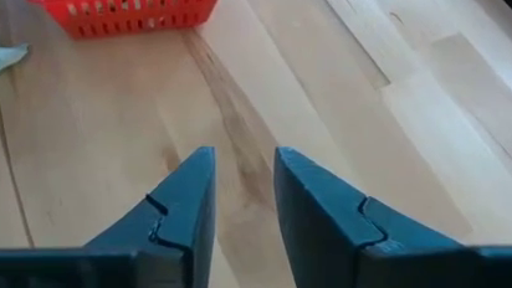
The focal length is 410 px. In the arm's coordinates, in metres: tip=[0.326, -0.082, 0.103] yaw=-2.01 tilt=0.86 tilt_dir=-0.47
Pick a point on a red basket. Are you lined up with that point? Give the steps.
Red basket: pixel (169, 4)
Going straight down, the gripper lands at: (230, 241)
Gap right in the image ≈ -0.035 m
Gap up in the image ≈ 0.124 m
Image right, in the arm's axes = (cos(yaw), sin(yaw)) = (cos(-2.01), sin(-2.01)) = (-0.425, -0.905)
Image up, in the arm's axes = (-sin(yaw), cos(yaw)) = (0.905, -0.425)
Move = gap right × image right + gap up × image up = -0.035 × (-0.425, -0.905) + 0.124 × (0.905, -0.425) = (0.127, -0.021) m
New position = tip + move = (0.326, -0.082) + (0.127, -0.021) = (0.453, -0.103) m
Length of the move = √(0.127² + (-0.021)²) = 0.129 m
Lined up (within 0.02 m)? 0.129 ≥ 0.02, so no
